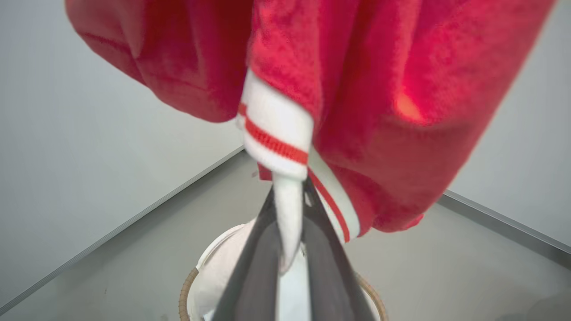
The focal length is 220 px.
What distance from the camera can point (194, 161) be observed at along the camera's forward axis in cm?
60.0

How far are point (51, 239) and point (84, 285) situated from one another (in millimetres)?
147

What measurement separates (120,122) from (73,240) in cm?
27.9

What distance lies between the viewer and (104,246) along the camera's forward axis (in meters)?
0.549

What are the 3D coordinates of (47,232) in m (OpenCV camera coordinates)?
(-0.463, 0.141, 0.400)

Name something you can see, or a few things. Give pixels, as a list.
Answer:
- basket [184,290]
- white sleeve [287,209]

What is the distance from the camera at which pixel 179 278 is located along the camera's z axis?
493mm

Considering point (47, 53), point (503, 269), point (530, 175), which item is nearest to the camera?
point (47, 53)

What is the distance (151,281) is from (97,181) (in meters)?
0.253

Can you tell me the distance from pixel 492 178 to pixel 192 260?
0.716 metres

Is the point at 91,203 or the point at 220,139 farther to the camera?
the point at 220,139

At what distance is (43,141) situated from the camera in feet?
1.115

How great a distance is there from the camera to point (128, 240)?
0.563m

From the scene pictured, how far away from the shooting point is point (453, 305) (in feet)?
1.440

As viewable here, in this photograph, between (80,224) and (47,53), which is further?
(80,224)

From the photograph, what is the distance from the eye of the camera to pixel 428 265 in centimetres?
50.2

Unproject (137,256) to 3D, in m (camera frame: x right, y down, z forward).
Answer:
(-0.370, 0.241, 0.534)

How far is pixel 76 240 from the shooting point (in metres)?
0.450
